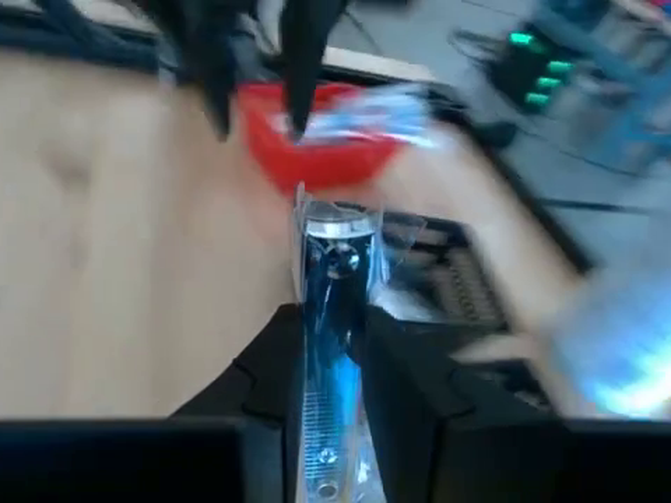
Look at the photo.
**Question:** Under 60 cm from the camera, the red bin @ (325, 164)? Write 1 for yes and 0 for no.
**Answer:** 1

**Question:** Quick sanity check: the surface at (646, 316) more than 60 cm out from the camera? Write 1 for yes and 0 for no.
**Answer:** 0

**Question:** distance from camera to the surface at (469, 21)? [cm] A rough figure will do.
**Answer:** ~414 cm.

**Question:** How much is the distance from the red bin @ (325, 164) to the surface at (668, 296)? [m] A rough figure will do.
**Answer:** ~0.28 m.

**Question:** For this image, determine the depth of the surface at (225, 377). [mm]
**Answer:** ~68 mm.

